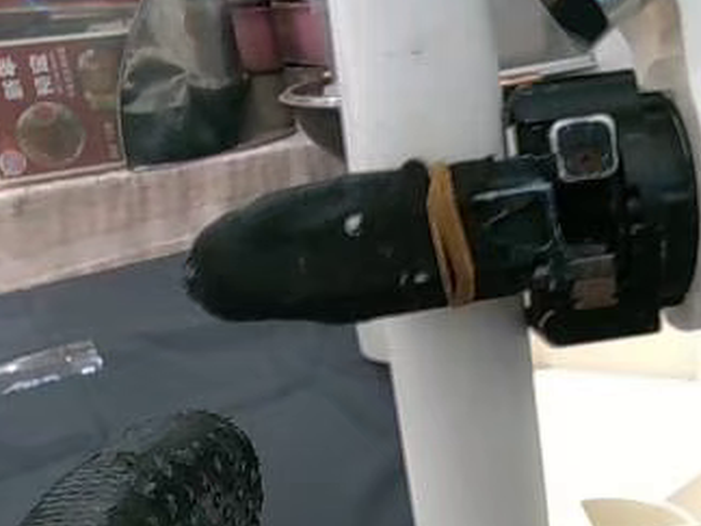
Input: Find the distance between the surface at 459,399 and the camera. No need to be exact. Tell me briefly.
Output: Approximately 211 millimetres.
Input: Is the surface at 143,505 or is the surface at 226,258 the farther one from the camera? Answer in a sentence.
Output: The surface at 226,258 is the more distant one.
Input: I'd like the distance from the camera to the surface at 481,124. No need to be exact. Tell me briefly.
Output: Looks like 196 millimetres.
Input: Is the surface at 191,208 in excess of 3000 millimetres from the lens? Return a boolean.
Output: False
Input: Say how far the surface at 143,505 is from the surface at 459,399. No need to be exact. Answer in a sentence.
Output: My estimate is 142 millimetres.
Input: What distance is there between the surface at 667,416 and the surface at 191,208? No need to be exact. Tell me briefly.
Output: Roughly 973 millimetres in a straight line.
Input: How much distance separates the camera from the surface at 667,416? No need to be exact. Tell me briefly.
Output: 419 millimetres or so.
